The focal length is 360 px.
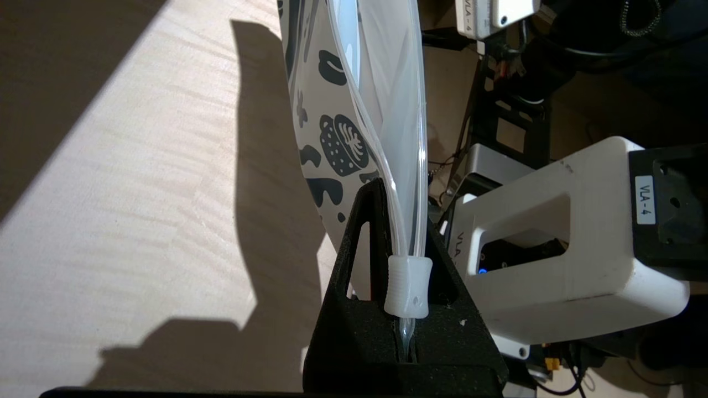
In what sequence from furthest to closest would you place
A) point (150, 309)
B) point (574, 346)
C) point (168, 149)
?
1. point (574, 346)
2. point (168, 149)
3. point (150, 309)

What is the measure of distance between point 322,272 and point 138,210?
121mm

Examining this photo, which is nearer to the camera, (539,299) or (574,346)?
(539,299)

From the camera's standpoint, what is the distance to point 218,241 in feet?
0.74

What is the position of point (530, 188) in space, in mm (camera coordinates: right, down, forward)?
(183, -17, 378)

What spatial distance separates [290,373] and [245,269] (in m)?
0.07

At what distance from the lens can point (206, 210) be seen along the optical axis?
230mm

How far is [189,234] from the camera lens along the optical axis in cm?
22.2

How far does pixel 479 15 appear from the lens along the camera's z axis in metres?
0.28

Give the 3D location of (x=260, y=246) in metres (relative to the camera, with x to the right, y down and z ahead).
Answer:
(-0.063, 0.028, 0.237)

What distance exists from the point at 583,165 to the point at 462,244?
0.18 metres

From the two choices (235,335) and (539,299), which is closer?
(235,335)

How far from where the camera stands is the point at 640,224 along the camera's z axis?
25.4 centimetres

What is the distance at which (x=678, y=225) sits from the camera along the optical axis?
9.85 inches

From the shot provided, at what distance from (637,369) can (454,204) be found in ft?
4.75

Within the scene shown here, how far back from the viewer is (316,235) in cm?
25.5

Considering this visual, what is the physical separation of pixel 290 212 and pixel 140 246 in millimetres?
92

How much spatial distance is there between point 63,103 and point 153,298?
0.13 meters

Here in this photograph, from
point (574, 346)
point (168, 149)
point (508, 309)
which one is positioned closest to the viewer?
point (168, 149)

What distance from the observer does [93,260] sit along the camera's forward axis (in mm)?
198

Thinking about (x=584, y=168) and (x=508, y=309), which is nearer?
(x=584, y=168)

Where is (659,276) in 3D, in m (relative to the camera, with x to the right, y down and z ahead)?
(0.210, 0.050, 0.249)

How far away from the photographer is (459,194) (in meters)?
0.52
